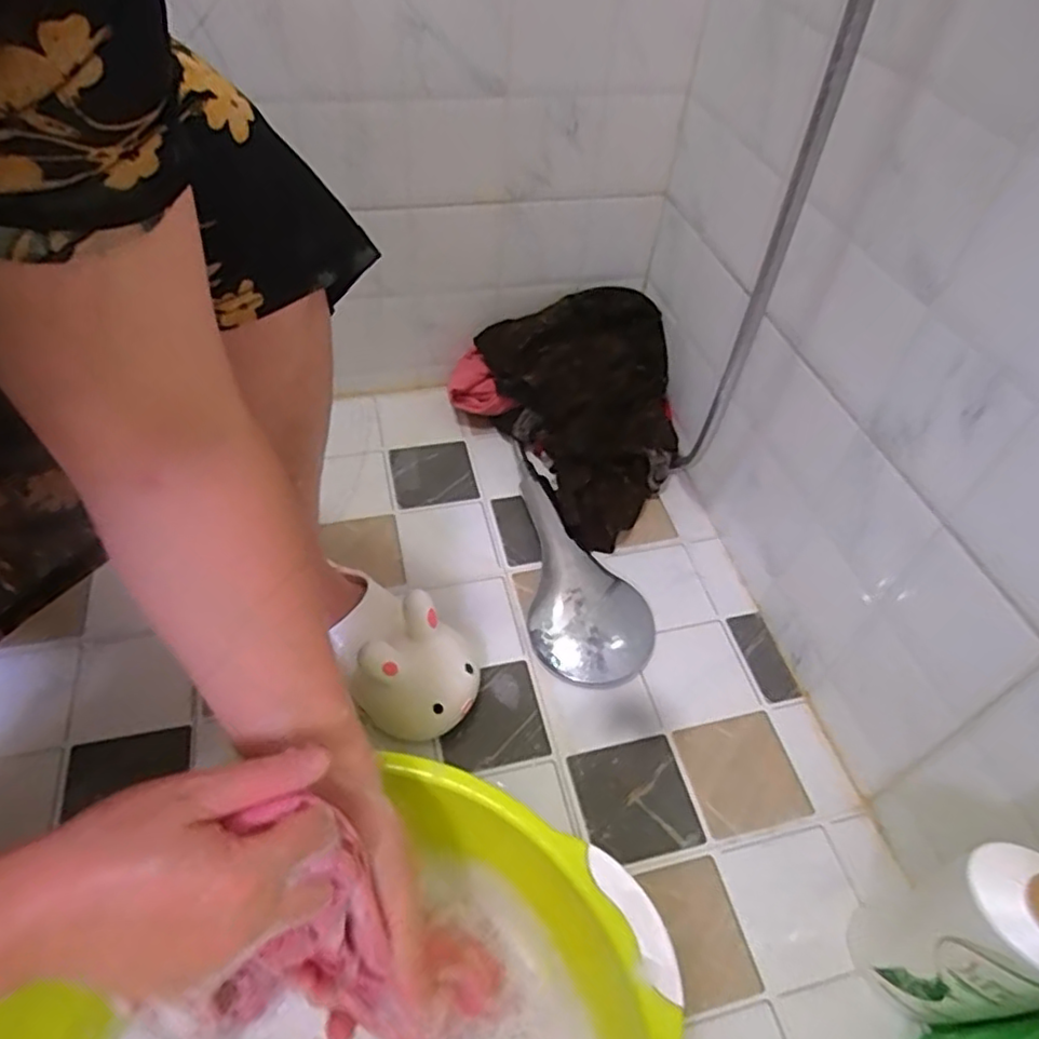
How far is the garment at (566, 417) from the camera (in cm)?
80.3
